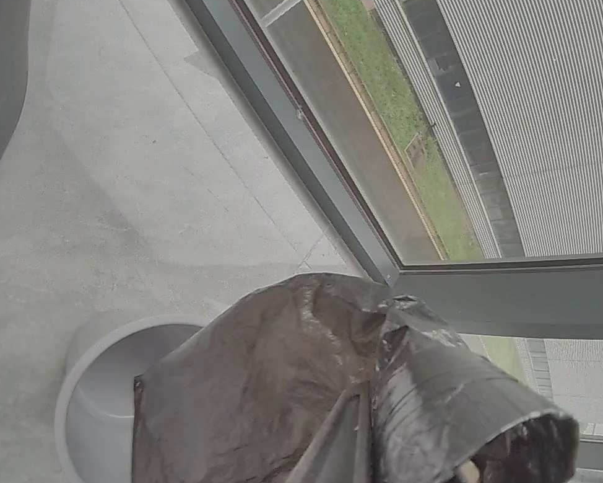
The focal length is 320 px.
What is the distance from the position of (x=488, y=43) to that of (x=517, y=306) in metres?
0.52

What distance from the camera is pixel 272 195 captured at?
65.5 cm

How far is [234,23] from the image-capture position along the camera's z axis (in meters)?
0.55

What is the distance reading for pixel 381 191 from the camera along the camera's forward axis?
725 mm

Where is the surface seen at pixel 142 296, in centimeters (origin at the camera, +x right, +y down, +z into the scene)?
(-25.1, 8.7, 49.7)

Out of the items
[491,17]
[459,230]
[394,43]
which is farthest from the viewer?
[459,230]

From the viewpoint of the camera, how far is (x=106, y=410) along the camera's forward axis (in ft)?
1.43

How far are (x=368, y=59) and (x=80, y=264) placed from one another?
57.0 cm

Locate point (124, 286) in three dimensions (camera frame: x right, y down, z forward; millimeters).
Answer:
(-273, 70, 478)

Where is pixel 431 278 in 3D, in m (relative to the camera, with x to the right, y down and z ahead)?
(0.333, 0.099, 0.787)

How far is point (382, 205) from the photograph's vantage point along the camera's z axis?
2.478 ft

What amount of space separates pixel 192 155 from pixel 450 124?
46.1 cm

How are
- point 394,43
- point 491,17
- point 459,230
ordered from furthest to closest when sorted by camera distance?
point 459,230, point 394,43, point 491,17

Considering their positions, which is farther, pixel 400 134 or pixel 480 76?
pixel 400 134

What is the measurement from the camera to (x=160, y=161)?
513 millimetres

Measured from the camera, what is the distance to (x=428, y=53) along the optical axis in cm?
44.4

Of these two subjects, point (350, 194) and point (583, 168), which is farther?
point (350, 194)

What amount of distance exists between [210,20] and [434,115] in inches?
17.86

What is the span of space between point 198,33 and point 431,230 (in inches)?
25.80

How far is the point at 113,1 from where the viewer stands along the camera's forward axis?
434mm

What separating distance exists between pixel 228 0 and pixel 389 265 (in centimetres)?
72.2

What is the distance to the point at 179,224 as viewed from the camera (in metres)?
0.54
